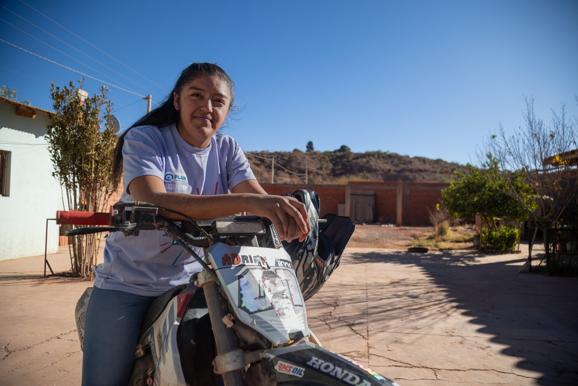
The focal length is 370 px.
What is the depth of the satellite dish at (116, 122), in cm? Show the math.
Edge pixels: (111, 114), (119, 131)
Actual size ≈ 40.7 cm
Size in the image = √((119 - 111)² + (131 - 114)²) = 19 px
Depth = focal length × actual size / size in the image = 370 × 40.7 / 19 = 792.6 cm
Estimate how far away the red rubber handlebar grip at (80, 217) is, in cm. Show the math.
Edge pixels: (56, 217), (110, 218)
Actual size ≈ 15.6 cm
Size in the image = √((110 - 56)² + (218 - 217)²) = 54 px
Depth = focal length × actual size / size in the image = 370 × 15.6 / 54 = 106.9 cm
